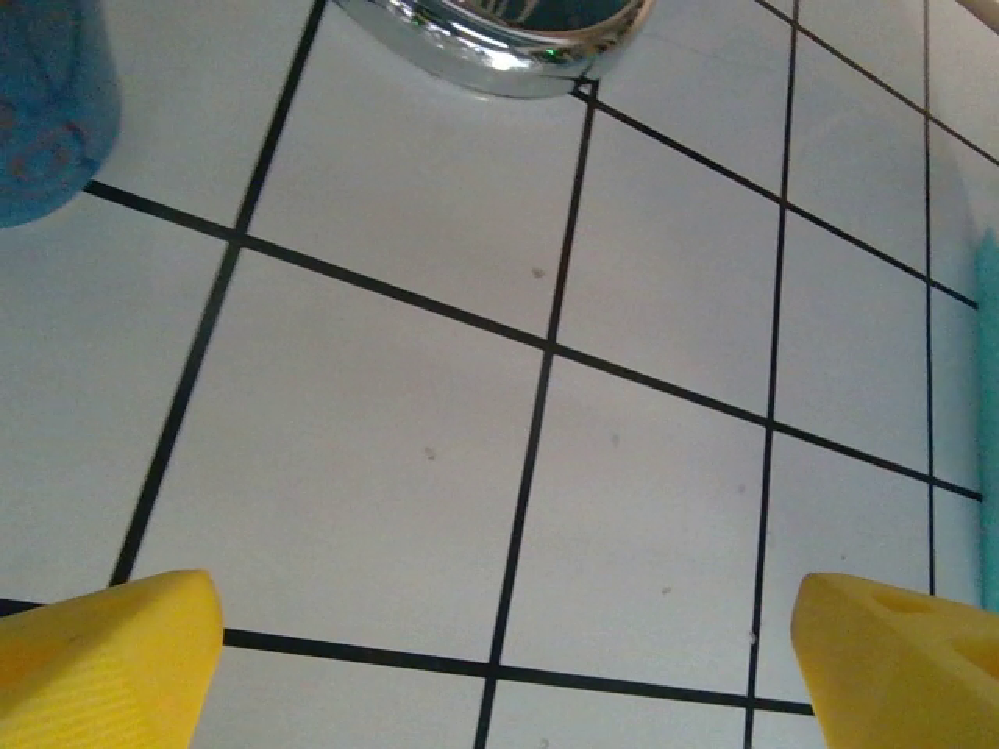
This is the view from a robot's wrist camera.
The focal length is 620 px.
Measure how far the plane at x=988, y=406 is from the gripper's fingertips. Approximately 12.6 inches.
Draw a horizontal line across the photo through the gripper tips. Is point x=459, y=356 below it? No.
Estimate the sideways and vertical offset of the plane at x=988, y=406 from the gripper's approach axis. 9.5 inches right / 2.9 inches down.
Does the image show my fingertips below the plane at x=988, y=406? Yes.
